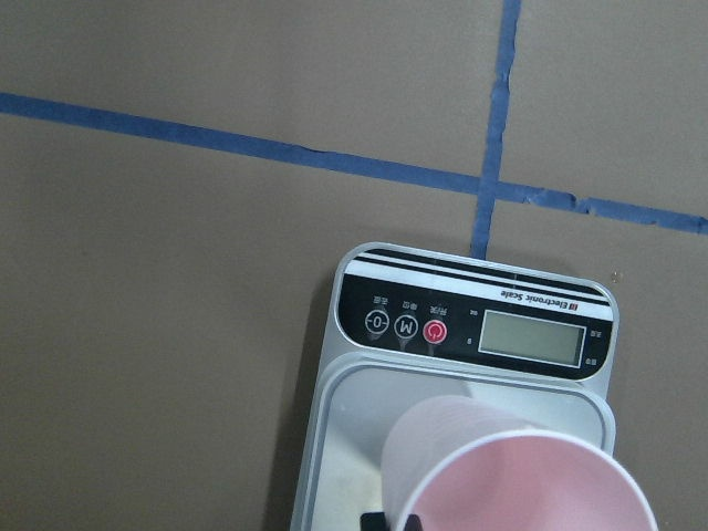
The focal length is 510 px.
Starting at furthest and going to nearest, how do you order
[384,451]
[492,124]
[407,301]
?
[492,124]
[407,301]
[384,451]

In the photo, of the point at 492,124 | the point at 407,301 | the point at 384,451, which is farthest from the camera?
the point at 492,124

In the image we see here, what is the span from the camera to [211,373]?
26.2 cm

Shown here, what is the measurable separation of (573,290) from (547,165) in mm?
70

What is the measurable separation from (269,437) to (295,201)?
0.12 metres

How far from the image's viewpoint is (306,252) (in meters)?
0.27

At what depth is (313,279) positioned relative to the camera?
0.27 m

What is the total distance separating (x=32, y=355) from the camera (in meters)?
0.25

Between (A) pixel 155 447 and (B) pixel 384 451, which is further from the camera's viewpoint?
(A) pixel 155 447

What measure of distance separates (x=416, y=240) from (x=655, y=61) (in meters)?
0.17

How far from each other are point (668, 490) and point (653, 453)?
2.4 cm

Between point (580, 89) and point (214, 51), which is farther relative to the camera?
point (580, 89)

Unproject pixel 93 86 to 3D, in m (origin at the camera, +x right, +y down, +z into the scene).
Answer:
(-0.130, -0.090, 0.255)

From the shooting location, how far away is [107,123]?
256 millimetres

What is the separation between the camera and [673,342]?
28.9cm

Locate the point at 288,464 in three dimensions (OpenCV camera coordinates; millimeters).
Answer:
(-34, 101, 266)

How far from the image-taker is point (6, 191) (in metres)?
0.25

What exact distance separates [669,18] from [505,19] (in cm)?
9.7

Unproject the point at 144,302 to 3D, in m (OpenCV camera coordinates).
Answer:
(-0.105, 0.017, 0.258)

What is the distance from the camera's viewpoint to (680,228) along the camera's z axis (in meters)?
0.29

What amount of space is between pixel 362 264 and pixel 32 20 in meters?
0.20

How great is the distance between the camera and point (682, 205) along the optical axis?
0.29 metres

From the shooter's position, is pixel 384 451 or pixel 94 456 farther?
pixel 94 456
